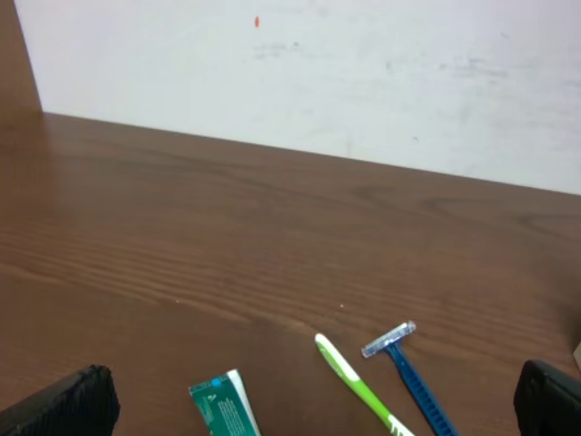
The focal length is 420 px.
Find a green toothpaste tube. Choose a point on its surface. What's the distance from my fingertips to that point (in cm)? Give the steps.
Where the fingertips would meet: pixel (301, 385), depth ~ 9.5 cm
Green toothpaste tube: pixel (220, 397), depth ~ 26.3 cm
Ahead = object depth - fingertip depth = 26.3 - 9.5 = 16.8 cm
Right of the fingertips ~ -5.3 cm
Down from the fingertips ~ 6.8 cm
Distance = sqrt(ahead**2 + right**2 + down**2) = sqrt(16.8**2 + (-5.3)**2 + 6.8**2) = 18.9 cm
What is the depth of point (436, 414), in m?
0.270
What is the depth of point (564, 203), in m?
0.555
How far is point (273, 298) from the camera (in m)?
0.358
